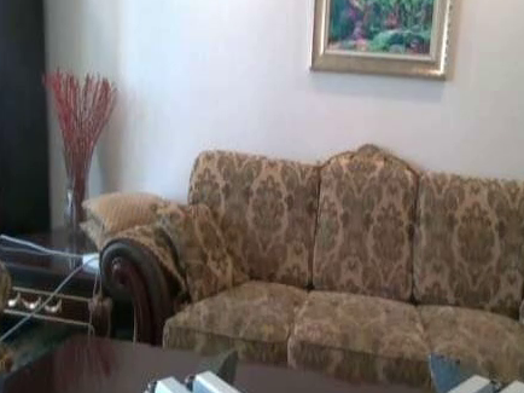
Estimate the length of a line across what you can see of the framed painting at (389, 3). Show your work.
True span ≈ 78.7 cm
Edge pixels: (316, 0), (451, 7)
Apparent span = √((451 - 316)² + (7 - 0)²) = 135 px
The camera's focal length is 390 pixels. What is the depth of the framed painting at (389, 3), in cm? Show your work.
Distance from the camera = focal length × true span / apparent span = 390 × 78.7 / 135 = 227.4 cm
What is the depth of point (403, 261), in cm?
210.2
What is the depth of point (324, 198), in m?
2.200
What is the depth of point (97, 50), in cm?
261.8
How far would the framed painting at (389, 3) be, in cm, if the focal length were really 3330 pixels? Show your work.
Distance from the camera = focal length × true span / apparent span = 3330 × 78.7 / 135 = 1941.3 cm
